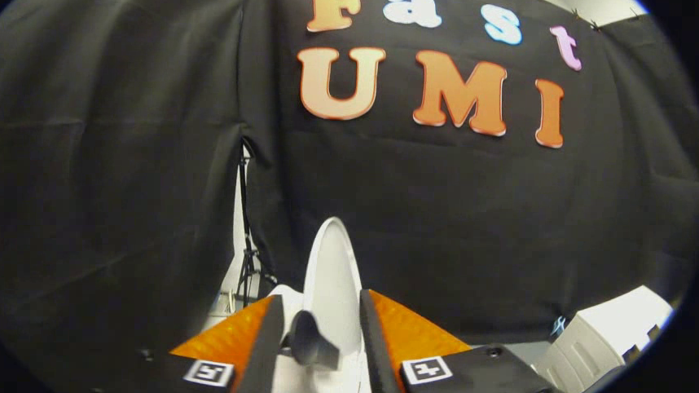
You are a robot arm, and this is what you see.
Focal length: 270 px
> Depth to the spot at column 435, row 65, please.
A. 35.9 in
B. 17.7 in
A
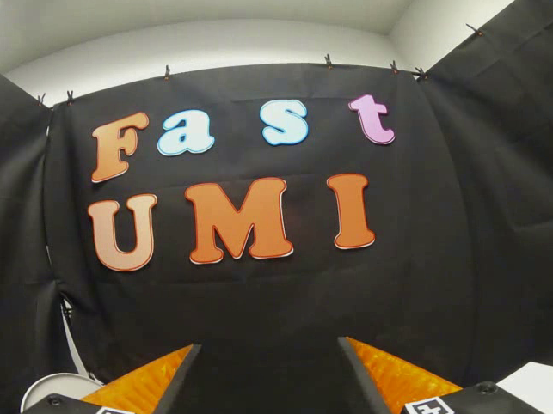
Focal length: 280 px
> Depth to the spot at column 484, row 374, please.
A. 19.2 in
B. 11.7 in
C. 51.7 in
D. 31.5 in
D
